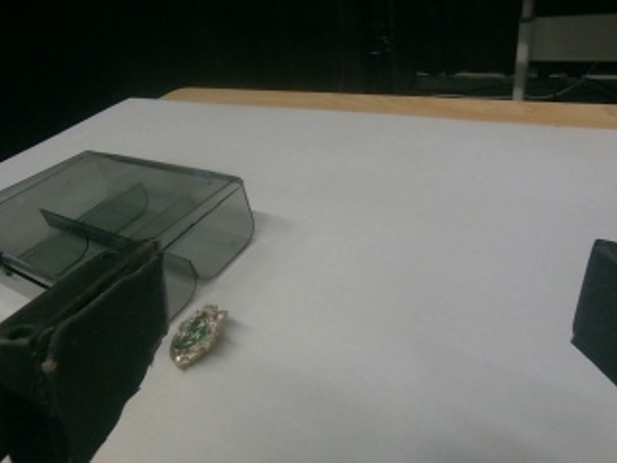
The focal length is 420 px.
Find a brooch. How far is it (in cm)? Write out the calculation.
Pixel: (197, 334)
Endpoints: (172, 359), (220, 311)
Apparent size = √((220 − 172)² + (359 − 311)²) = 68 px
Physical size ≈ 3.5 cm
Distance = focal length × physical size / apparent size = 420 × 3.5 / 68 = 21.6 cm
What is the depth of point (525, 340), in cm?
20.6
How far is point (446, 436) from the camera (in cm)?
17.6
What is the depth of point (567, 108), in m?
0.42
